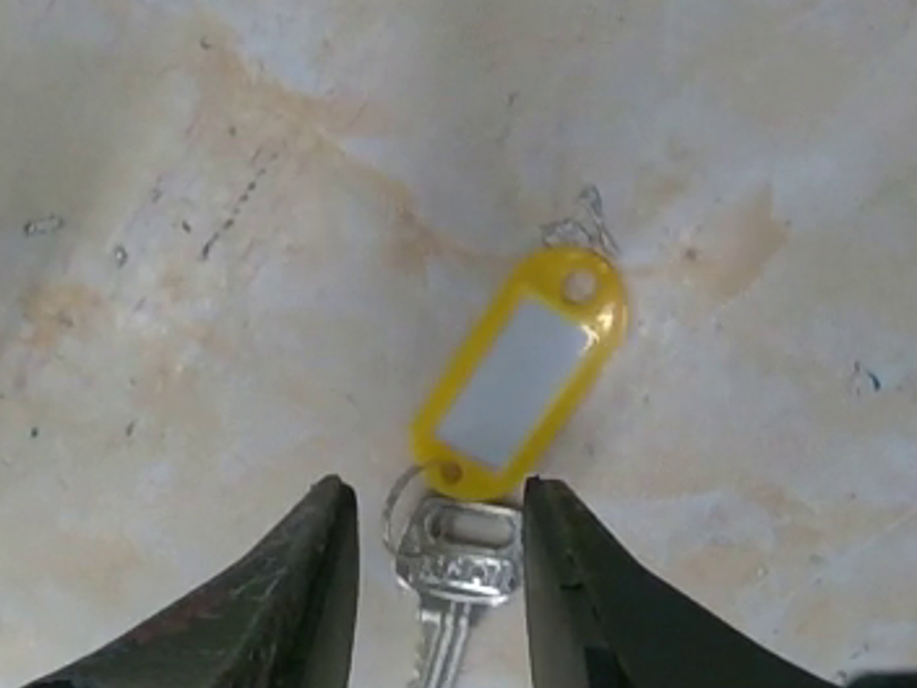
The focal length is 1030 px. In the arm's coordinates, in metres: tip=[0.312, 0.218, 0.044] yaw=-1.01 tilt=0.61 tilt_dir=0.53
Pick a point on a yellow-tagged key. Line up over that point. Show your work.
Yellow-tagged key: pixel (527, 366)
Where the gripper would land: (444, 428)
Error right in the picture ≈ 0.014 m
Error up in the picture ≈ 0.011 m
Picture right, in the arm's axes = (cos(yaw), sin(yaw)) = (cos(-1.01), sin(-1.01)) = (0.532, -0.847)
Picture up, in the arm's axes = (-sin(yaw), cos(yaw)) = (0.847, 0.532)
Move = error right × picture right + error up × picture up = 0.014 × (0.532, -0.847) + 0.011 × (0.847, 0.532) = (0.017, -0.006) m
Target = tip + move = (0.312, 0.218) + (0.017, -0.006) = (0.329, 0.212) m
Length of the move = √(0.017² + (-0.006)²) = 0.018 m
Lined up already (within 0.02 m)? 0.018 < 0.02, so yes
